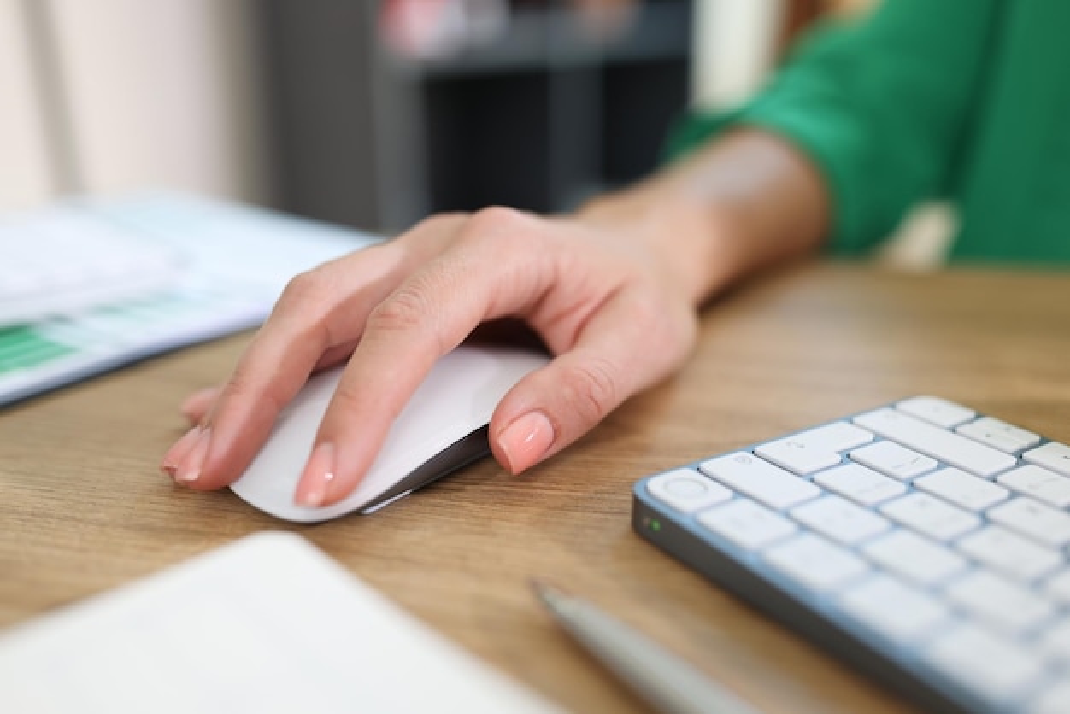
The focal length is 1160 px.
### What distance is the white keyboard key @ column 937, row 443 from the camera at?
24.7 centimetres.

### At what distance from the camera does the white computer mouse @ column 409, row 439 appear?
24.5 centimetres.

